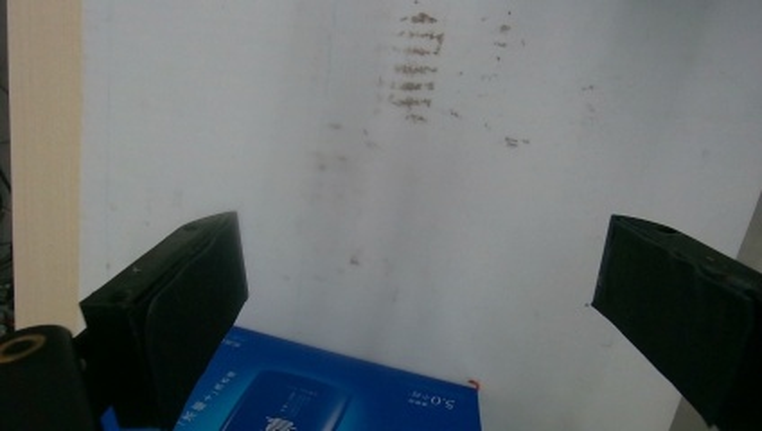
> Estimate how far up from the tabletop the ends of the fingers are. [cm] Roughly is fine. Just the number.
17
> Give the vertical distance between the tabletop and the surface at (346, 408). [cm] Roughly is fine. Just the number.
6
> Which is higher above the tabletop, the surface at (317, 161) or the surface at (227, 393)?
surface at (227, 393)
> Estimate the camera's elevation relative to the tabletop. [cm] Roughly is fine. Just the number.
28
